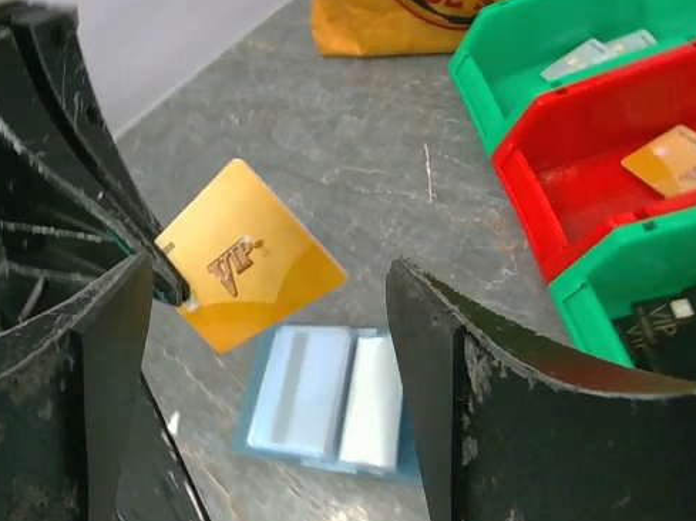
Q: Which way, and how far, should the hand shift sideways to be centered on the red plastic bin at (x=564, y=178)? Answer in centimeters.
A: right: 23.1 centimeters
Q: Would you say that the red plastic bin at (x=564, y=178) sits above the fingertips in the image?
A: yes
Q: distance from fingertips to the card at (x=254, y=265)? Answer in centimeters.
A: 5.4 centimeters
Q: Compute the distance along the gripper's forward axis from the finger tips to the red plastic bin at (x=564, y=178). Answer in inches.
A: 8.1 inches
